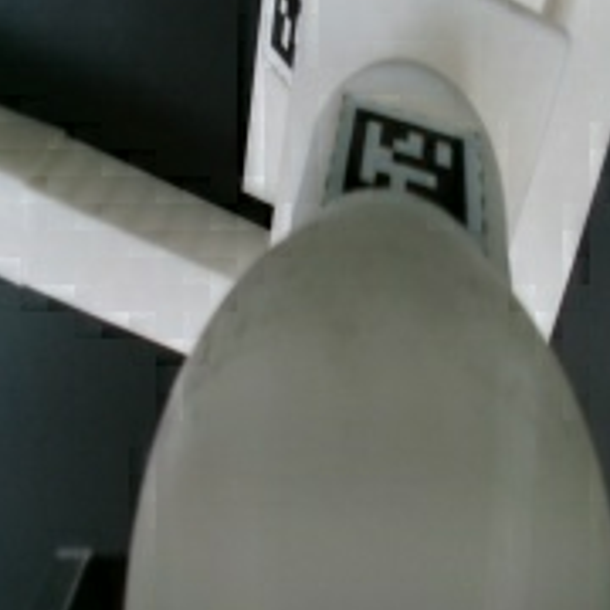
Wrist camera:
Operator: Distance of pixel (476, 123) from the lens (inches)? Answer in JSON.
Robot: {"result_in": 4.5}
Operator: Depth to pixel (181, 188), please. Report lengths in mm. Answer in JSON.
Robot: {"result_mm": 200}
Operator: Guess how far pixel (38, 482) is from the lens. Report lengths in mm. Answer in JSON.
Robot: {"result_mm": 241}
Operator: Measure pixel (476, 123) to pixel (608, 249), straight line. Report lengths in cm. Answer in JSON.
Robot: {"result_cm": 11.2}
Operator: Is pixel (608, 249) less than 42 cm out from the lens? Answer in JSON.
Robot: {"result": true}
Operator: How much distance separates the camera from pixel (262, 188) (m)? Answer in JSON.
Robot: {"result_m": 0.188}
